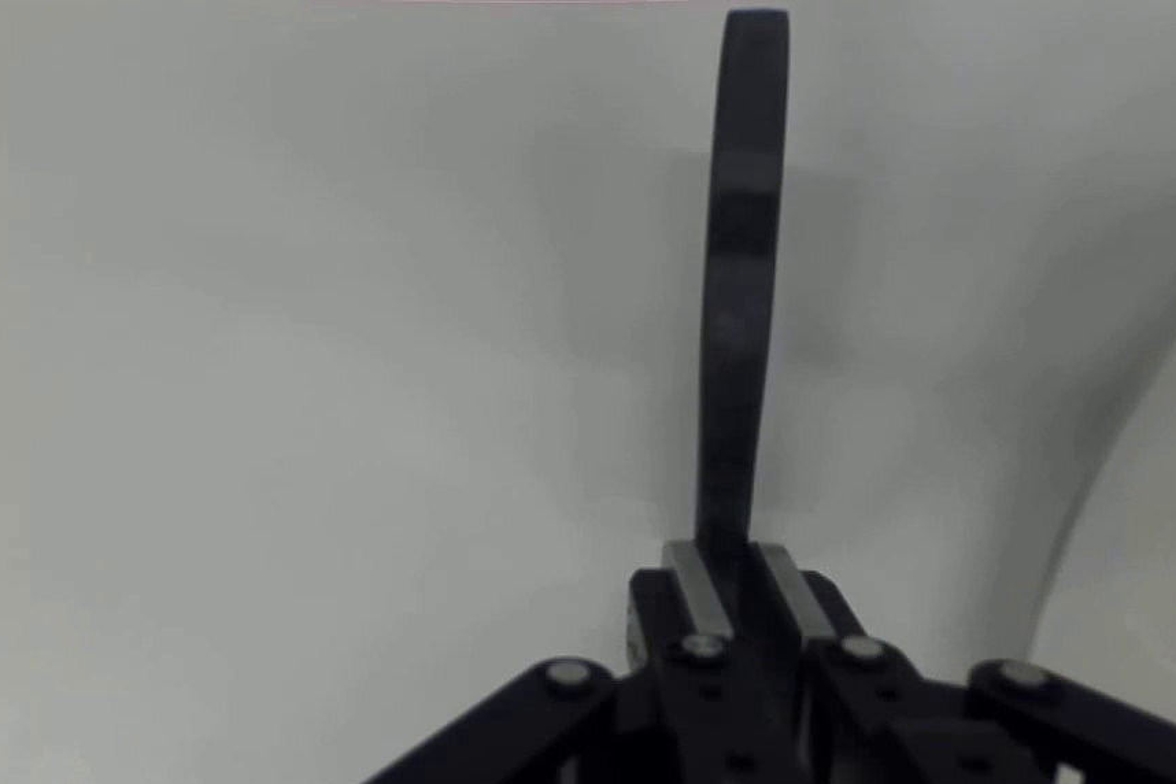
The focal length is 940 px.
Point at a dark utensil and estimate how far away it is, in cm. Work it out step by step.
Position in the image: (743, 276)
Edges: (702, 294), (773, 298)
Size in the image = √((773 − 702)² + (298 − 294)²) = 71 px
Physical size ≈ 1.1 cm
Distance from the camera = focal length × physical size / size in the image = 940 × 1.1 / 71 = 14.6 cm
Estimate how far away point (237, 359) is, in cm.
18.3
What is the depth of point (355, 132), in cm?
17.4
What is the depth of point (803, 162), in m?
0.169
